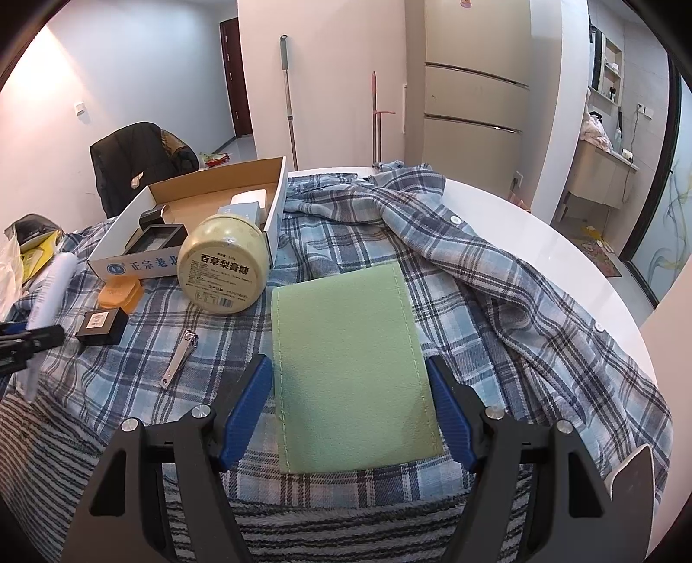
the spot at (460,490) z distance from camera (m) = 0.106
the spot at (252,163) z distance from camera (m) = 0.326
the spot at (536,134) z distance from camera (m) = 1.016
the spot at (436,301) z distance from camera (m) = 0.204
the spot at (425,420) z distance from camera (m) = 0.092
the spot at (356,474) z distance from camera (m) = 0.120
